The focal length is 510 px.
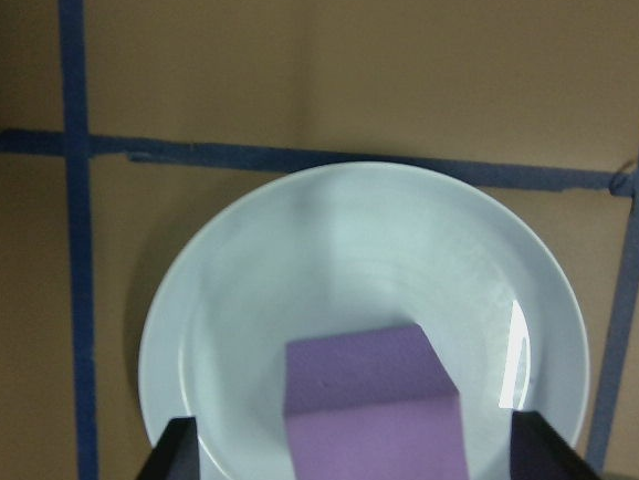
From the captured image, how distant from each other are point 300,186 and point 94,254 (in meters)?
0.094

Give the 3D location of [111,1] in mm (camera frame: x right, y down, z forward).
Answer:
(-82, -94, 201)

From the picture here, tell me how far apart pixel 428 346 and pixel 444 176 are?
0.067 m

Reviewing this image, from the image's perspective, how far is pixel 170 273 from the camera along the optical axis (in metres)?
0.208

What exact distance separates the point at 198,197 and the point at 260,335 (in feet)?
0.214

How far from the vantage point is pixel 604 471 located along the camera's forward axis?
24.1 centimetres

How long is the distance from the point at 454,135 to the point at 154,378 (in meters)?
0.163

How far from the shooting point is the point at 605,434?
0.240 m

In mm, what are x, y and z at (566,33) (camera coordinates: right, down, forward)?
(100, -83, 206)

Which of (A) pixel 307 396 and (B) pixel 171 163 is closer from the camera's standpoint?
(A) pixel 307 396

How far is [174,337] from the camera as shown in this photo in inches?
8.54

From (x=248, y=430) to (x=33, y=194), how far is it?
139 mm

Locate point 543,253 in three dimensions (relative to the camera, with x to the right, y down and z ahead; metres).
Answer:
(0.091, 0.006, 0.209)

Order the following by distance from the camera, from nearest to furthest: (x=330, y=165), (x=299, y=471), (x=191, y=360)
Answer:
(x=299, y=471) < (x=330, y=165) < (x=191, y=360)

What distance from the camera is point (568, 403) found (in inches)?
8.79

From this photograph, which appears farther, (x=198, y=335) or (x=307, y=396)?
(x=198, y=335)

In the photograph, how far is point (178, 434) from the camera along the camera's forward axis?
0.438 ft

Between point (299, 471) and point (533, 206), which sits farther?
point (533, 206)

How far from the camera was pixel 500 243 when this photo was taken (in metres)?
0.214

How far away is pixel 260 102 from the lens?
209 millimetres

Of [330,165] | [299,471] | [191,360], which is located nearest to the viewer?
[299,471]

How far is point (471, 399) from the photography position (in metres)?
0.230

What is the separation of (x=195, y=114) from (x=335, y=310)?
10.1 centimetres
